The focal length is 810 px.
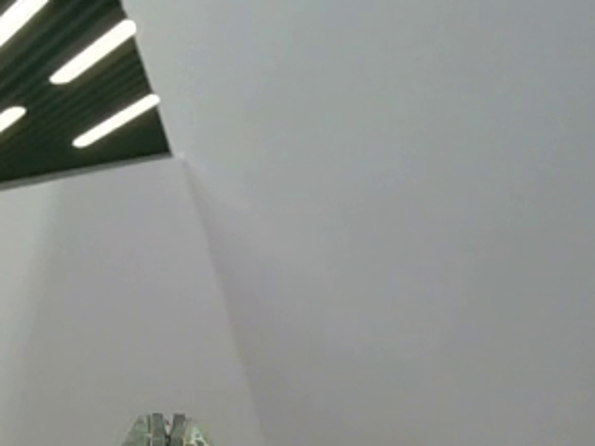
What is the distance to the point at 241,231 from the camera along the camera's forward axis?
102.8cm

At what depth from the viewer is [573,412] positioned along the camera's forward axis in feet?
2.564

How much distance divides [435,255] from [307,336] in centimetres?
21.2

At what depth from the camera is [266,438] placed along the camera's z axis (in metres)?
1.069

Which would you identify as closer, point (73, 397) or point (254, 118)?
point (73, 397)

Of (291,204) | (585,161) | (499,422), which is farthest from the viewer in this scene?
(291,204)

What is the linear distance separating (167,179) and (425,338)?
397 millimetres

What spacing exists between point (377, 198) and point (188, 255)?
0.289 meters

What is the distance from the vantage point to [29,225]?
92.1 cm

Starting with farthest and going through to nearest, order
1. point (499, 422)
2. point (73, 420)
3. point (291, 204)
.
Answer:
point (291, 204) → point (73, 420) → point (499, 422)

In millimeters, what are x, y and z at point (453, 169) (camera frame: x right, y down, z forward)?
(147, -48, 820)

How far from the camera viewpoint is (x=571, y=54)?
0.729 meters

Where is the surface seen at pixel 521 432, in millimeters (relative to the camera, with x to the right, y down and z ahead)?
(222, 209, 821)

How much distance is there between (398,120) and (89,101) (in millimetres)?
4010

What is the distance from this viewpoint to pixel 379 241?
89.0cm

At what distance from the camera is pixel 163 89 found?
107.7cm

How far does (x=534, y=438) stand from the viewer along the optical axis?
811mm

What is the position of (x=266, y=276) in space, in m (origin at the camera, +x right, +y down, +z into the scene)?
(-0.039, 0.067, 1.015)

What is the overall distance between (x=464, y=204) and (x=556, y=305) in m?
0.128

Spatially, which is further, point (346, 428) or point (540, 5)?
point (346, 428)

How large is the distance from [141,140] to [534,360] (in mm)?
4777

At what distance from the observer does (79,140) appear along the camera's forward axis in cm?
506.0

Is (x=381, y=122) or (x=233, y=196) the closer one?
(x=381, y=122)
